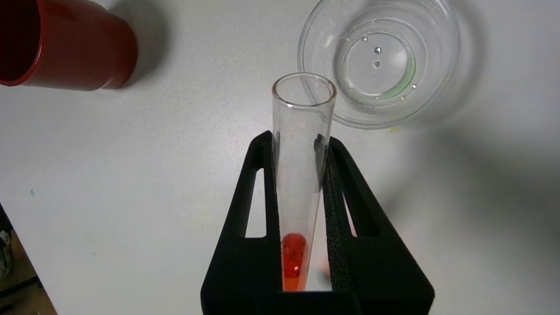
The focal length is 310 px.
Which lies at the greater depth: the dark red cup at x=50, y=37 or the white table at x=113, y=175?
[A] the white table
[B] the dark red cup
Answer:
A
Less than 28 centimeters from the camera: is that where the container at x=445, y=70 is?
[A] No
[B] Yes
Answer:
B
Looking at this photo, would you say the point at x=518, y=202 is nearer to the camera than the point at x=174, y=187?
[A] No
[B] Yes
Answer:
B
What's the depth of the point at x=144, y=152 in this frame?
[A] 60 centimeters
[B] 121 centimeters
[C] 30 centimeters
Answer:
C
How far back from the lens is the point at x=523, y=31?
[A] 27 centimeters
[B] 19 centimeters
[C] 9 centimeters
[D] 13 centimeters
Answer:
B
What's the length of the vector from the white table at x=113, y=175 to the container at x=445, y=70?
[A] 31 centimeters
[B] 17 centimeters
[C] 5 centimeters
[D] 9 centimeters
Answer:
A
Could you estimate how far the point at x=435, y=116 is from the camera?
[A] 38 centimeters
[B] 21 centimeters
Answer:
B
